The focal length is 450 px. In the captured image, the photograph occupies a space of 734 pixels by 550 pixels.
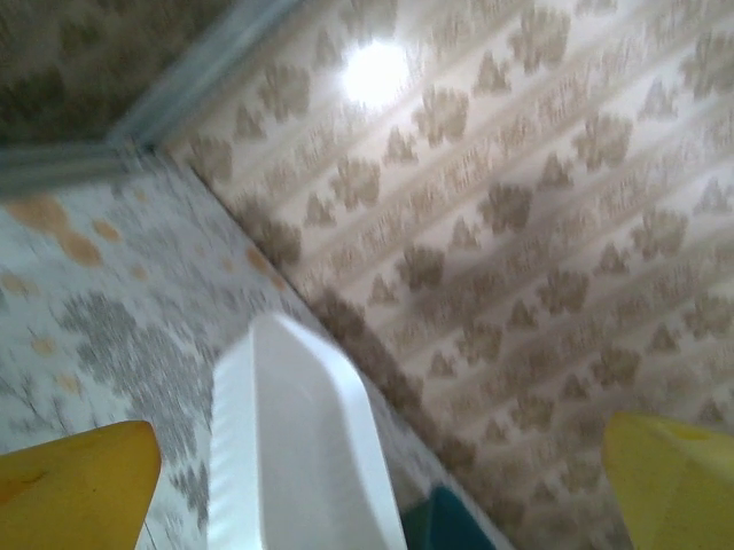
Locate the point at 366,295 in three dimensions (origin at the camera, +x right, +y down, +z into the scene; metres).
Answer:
(-0.006, 0.027, 0.627)

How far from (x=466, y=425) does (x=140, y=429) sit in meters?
0.651

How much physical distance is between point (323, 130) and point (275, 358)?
0.290m

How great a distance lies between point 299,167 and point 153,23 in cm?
22.2

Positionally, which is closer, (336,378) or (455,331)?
(336,378)

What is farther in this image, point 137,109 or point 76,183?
point 137,109

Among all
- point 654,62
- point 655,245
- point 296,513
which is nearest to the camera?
point 296,513

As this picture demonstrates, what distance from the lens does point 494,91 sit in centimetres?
52.5

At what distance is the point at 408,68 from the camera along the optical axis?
0.526 m

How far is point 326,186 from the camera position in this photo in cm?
58.4

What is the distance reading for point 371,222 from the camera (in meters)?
0.593

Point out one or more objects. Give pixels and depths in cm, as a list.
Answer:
- white tray [293,447]: 41.8 cm

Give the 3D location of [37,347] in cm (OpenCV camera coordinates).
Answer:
(-21.0, 4.5, 27.8)

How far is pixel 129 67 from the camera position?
1.470ft

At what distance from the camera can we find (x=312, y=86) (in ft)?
1.785

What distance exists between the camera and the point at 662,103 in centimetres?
51.0

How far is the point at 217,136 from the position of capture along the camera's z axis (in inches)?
22.66

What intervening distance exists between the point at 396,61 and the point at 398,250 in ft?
0.763
